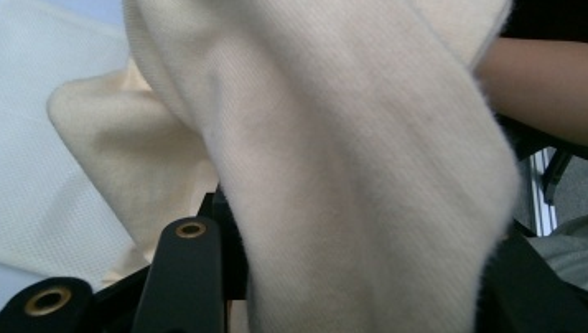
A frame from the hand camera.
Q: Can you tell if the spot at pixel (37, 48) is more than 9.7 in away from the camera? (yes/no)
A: yes
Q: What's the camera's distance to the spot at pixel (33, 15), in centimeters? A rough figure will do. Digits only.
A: 42
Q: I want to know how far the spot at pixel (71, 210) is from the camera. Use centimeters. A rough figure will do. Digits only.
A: 33
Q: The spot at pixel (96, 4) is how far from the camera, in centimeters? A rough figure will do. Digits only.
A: 44
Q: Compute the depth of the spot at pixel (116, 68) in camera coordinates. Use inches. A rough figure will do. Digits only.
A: 16
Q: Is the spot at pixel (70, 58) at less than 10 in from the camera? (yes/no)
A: no
